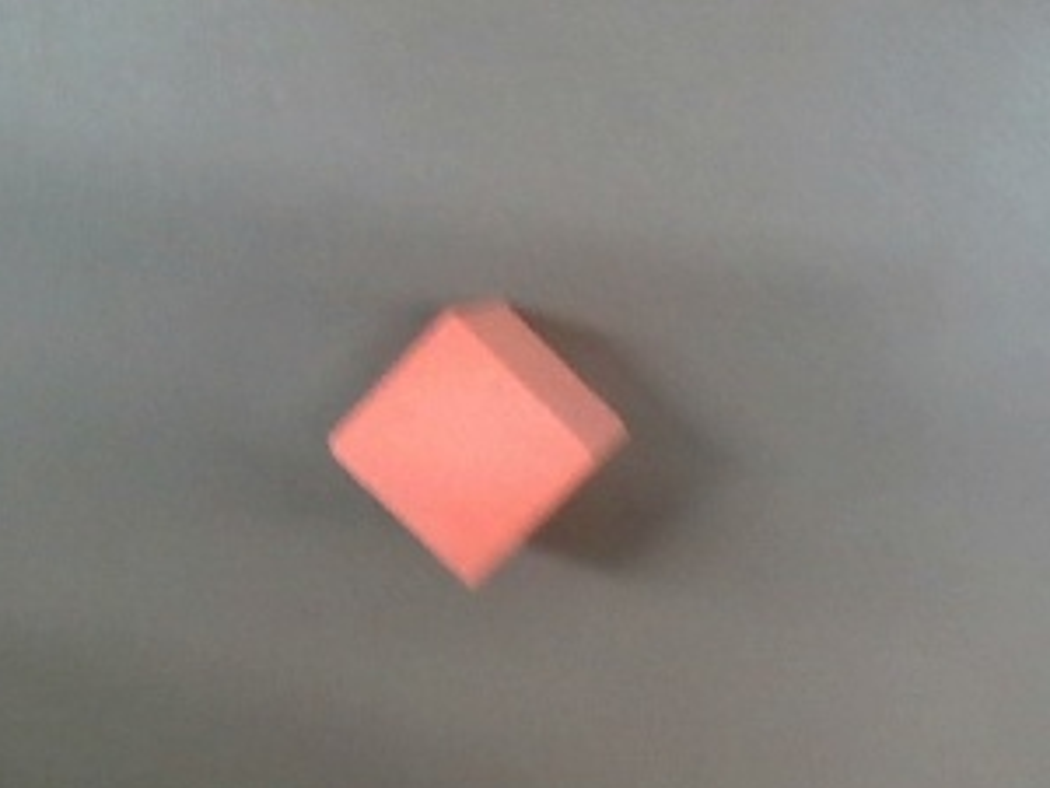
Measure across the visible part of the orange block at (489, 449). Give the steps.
Actual size ≈ 6.4 cm
Edges: (400, 360), (551, 511)
Size in pixels = sqrt((551 - 400)^2 + (511 - 360)^2) = 214 px
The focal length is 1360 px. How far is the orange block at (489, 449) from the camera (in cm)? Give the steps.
Depth = focal length * actual size / size in pixels = 1360 * 6.4 / 214 = 40.7 cm
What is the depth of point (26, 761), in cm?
51.3
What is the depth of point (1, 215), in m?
0.47
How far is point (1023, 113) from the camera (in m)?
0.43
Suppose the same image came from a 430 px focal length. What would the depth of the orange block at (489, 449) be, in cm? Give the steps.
Depth = focal length * actual size / size in pixels = 430 * 6.4 / 214 = 12.9 cm
